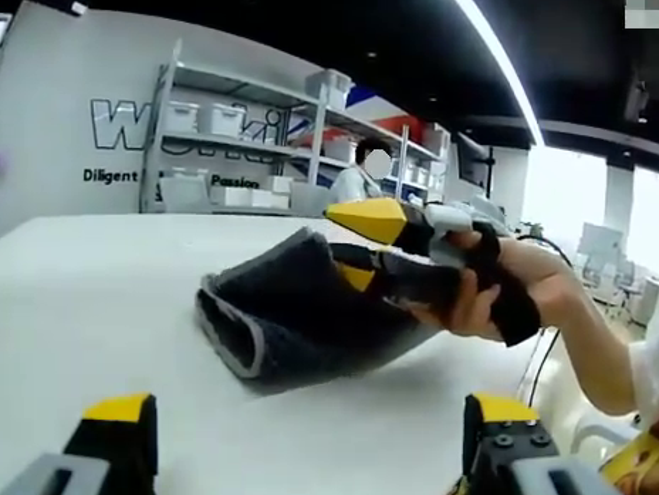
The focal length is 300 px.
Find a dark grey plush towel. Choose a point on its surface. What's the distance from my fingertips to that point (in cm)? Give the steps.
Where the fingertips would meet: pixel (321, 379), depth ≈ 12.4 cm
Dark grey plush towel: pixel (280, 316), depth ≈ 22.2 cm
Forward = object depth − fingertip depth = 22.2 − 12.4 = 9.8 cm
Right of the fingertips ≈ -3.3 cm
Down from the fingertips ≈ -1.0 cm
Straight-line distance = √(forward² + right² + down²) = √(9.8² + (-3.3)² + (-1.0)²) = 10.4 cm
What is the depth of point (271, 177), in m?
2.813
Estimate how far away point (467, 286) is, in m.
0.196
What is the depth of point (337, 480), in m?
0.126
